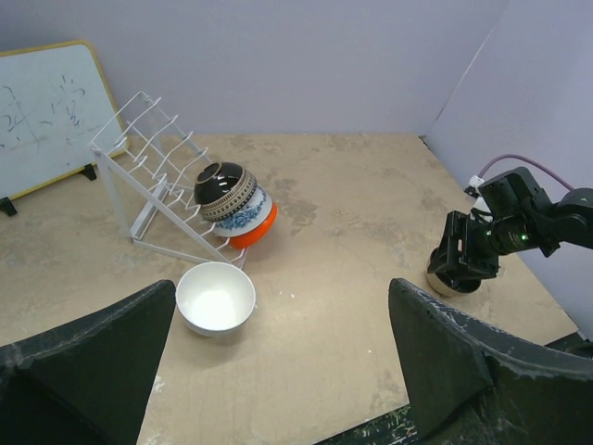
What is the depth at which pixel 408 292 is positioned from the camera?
0.12m

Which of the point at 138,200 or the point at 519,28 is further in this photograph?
the point at 519,28

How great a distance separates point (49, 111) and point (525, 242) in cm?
80.2

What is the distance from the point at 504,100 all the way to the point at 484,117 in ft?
0.23

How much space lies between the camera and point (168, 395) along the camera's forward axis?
49.6 cm

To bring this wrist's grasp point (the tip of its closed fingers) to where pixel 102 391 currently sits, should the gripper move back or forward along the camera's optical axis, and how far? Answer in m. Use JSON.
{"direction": "back", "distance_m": 0.053}

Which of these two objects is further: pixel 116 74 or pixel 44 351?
pixel 116 74

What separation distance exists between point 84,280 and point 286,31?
63.1 cm

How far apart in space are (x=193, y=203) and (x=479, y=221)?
53.8cm

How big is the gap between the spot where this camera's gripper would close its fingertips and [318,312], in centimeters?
51.5

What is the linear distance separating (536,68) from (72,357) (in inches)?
42.38

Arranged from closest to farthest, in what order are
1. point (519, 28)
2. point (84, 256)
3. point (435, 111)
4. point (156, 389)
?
point (156, 389)
point (84, 256)
point (519, 28)
point (435, 111)

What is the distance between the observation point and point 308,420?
20.65 inches

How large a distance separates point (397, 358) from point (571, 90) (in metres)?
0.71

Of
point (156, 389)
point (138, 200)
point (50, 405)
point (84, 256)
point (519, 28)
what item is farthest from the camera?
point (519, 28)

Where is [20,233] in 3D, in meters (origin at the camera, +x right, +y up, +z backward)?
(-0.465, -0.012, -0.590)

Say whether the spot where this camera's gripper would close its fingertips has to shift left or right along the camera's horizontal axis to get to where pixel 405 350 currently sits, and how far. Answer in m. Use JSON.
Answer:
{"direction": "right", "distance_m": 0.044}

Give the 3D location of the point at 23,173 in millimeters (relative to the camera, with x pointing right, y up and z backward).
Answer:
(-476, 89, -610)

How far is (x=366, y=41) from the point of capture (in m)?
0.86

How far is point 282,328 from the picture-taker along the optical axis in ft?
1.99

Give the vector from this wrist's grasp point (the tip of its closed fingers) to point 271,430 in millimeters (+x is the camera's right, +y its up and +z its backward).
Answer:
(-34, -263, -355)

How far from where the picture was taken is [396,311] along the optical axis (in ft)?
0.44

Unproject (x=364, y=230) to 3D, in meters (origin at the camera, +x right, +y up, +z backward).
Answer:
(0.143, -0.011, -0.815)

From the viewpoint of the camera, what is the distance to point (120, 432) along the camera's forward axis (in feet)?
0.34

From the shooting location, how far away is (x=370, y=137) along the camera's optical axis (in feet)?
3.55

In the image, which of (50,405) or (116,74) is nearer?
(50,405)

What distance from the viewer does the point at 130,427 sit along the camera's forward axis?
0.11m
